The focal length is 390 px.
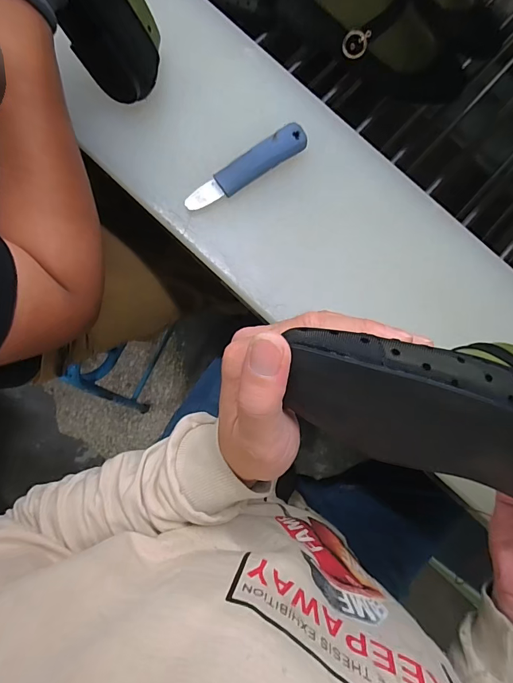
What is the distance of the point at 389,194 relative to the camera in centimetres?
44.6

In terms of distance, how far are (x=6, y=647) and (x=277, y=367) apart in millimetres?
169

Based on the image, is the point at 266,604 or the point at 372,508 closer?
the point at 266,604

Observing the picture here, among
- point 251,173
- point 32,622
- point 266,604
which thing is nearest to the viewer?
point 32,622

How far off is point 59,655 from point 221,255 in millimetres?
353

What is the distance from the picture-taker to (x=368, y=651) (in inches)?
9.90

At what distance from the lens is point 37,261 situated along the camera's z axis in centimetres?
31.3

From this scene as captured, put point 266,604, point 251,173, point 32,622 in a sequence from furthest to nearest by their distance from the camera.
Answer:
point 251,173, point 266,604, point 32,622

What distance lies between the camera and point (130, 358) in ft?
3.756

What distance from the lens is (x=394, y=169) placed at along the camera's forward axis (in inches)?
17.97

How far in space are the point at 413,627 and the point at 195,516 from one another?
0.193 metres

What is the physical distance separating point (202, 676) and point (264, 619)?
5.5 cm

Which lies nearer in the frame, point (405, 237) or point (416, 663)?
point (416, 663)

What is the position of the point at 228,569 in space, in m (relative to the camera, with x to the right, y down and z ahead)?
(-0.018, 0.149, 0.252)

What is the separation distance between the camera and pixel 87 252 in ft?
1.124

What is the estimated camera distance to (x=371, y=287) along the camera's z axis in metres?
0.436

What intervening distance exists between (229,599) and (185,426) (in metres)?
0.122

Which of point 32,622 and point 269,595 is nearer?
point 32,622

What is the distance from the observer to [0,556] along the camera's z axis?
10.38 inches

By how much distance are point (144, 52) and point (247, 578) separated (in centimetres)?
50.4

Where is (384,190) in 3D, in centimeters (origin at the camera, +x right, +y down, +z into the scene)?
(14.8, -17.4, 44.6)

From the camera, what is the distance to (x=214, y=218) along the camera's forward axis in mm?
439

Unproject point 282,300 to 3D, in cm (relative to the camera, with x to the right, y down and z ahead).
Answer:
(2.8, -4.5, 42.8)
